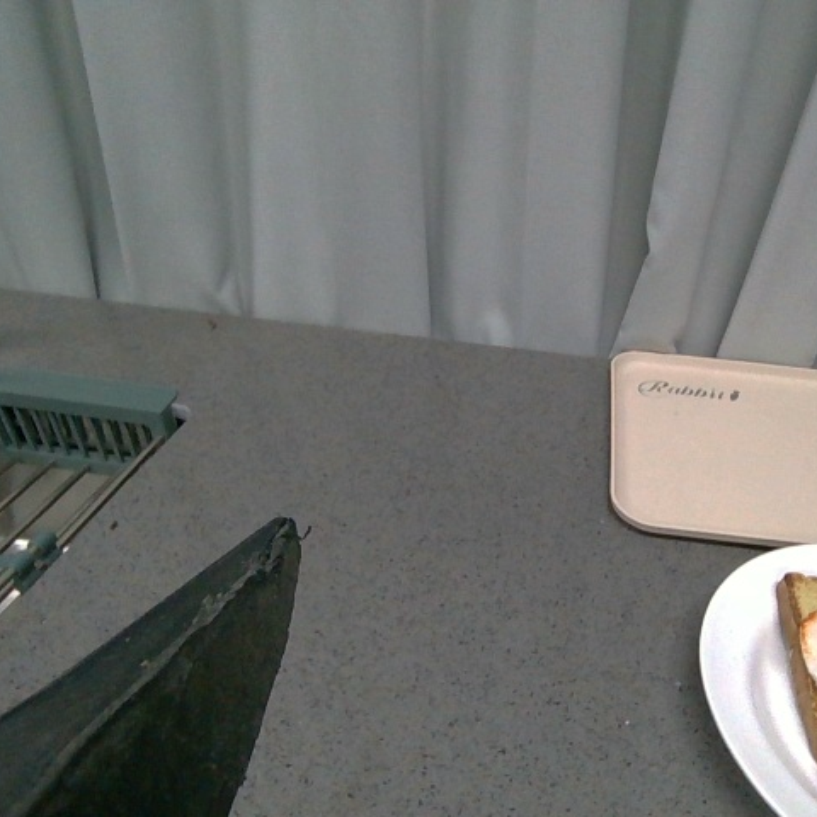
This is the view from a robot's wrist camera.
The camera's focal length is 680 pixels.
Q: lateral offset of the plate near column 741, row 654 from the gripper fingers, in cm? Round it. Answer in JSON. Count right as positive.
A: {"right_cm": 12}
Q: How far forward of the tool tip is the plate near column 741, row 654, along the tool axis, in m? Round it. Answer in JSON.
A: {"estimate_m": 0.19}
